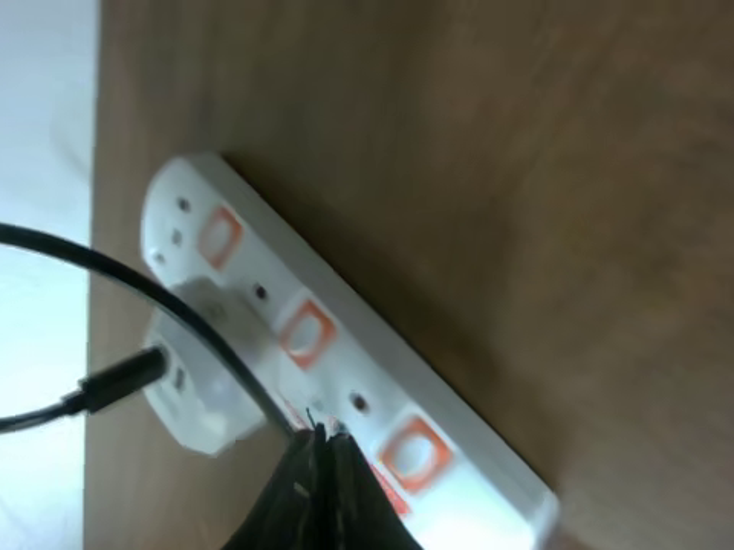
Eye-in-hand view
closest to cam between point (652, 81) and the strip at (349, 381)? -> point (652, 81)
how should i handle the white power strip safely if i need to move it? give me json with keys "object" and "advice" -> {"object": "white power strip", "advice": "switch it off and unplug it from the wall first, then lift it by its plastic body with dry hands and don't pull on the cables"}
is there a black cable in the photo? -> yes, there's a black cable coming in from the left side.
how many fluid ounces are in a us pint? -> 16 fluid ounces
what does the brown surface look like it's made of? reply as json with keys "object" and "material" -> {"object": "brown surface", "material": "wood or a wood-look laminate"}
